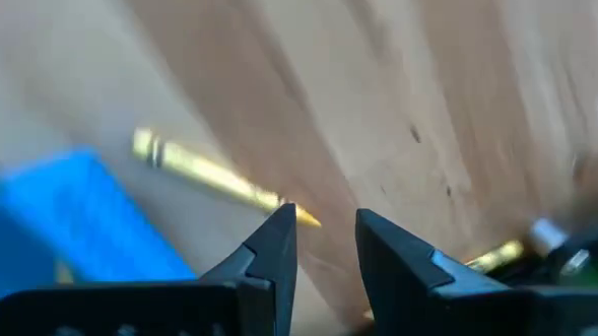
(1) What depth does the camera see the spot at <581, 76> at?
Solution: Estimated at 14.6 centimetres.
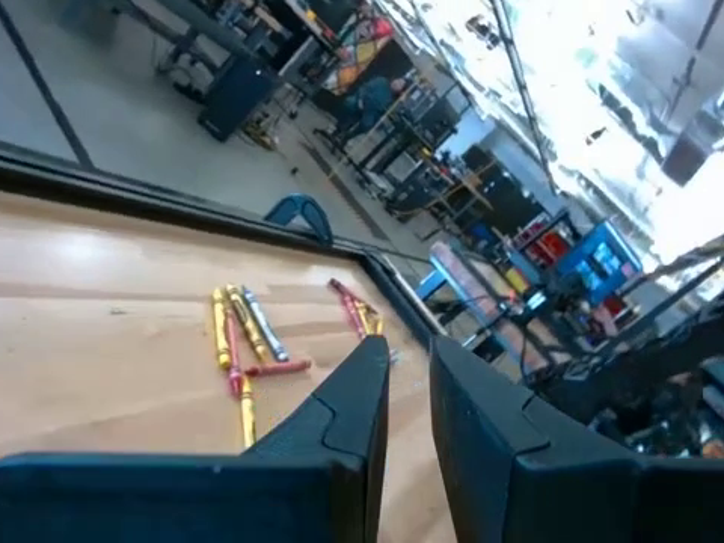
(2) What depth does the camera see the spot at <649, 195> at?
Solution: Estimated at 428.6 centimetres.
